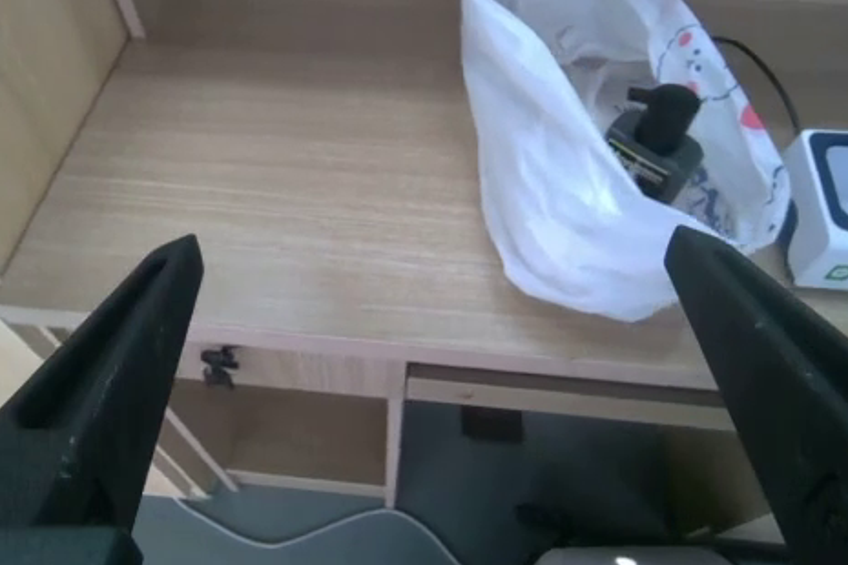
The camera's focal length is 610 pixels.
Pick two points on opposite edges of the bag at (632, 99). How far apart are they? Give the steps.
True span ≈ 20.1 cm
Endpoints: (481, 181), (720, 53)
Span in pixels = √((720 - 481)² + (181 - 53)²) = 271 px
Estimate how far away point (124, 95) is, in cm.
57.9
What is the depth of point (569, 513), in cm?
104.6
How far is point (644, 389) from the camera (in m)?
0.522
